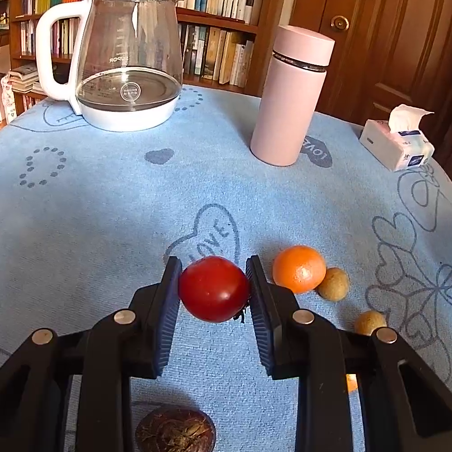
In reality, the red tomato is 1 in wide.
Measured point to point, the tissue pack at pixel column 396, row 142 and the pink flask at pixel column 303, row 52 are 9 in apart.
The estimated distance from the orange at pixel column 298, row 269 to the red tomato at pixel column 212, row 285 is 4 in.
